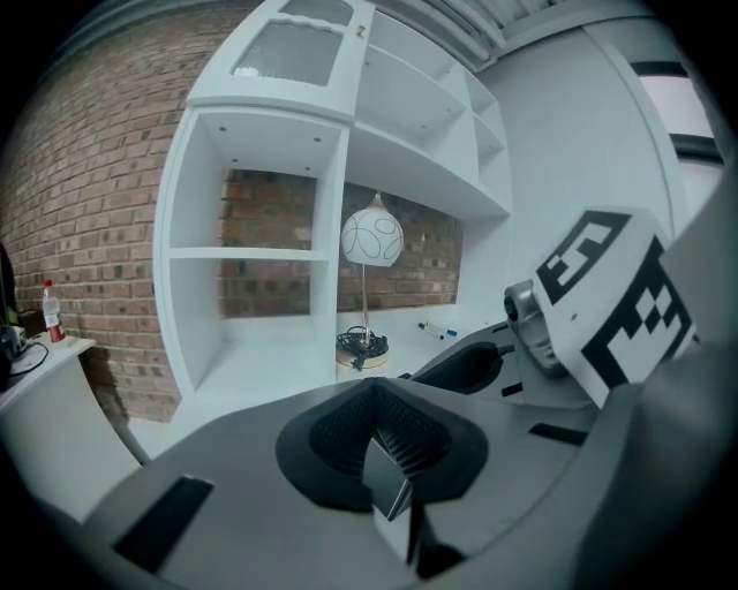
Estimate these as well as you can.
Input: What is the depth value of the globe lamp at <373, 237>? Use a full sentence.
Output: The globe lamp at <373, 237> is at a depth of 12.2 in.
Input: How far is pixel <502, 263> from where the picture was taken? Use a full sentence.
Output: Measured from the camera, pixel <502, 263> is 24.7 in away.
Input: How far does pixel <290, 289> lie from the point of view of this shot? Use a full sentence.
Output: Pixel <290, 289> has a depth from the camera of 21.1 in.
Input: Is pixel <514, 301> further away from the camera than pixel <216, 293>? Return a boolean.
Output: False
